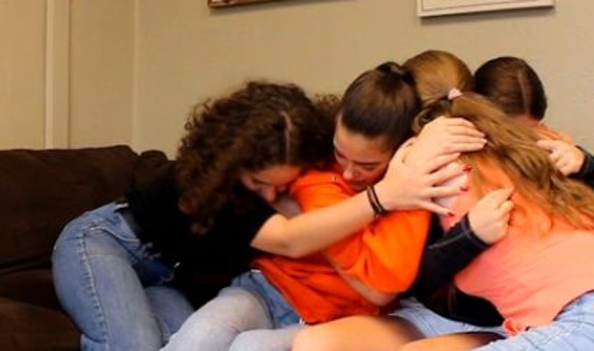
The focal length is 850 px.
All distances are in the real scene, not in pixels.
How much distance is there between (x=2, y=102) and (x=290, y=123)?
1.51 m

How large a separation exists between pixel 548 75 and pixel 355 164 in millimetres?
936

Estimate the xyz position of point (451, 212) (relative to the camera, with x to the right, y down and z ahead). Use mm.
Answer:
(276, 67, 1516)

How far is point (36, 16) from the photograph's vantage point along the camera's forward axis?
9.70 ft

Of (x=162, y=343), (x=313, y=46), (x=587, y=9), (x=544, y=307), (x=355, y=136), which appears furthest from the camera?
(x=313, y=46)

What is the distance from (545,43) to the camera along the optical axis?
7.74 ft

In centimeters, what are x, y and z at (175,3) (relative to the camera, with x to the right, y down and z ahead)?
(-45, -64, 317)

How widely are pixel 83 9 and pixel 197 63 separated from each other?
17.8 inches

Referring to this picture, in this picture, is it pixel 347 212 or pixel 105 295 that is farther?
pixel 105 295

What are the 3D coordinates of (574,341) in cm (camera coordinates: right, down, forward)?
(41, 25, 125)

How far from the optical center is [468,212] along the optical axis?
4.76 ft

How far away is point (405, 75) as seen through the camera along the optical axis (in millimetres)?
1677

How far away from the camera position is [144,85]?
10.8ft

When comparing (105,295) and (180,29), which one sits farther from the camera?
(180,29)

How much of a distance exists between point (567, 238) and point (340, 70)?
59.0 inches

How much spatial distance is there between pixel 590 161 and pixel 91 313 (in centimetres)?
114

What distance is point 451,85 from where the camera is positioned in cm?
171

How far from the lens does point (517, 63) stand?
1867 millimetres

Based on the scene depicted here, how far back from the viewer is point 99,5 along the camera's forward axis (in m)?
3.16

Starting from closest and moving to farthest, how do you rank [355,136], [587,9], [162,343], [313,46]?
1. [355,136]
2. [162,343]
3. [587,9]
4. [313,46]

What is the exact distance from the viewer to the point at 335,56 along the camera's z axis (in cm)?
277

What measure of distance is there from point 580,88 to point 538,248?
3.54 ft

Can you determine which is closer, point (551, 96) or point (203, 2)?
point (551, 96)
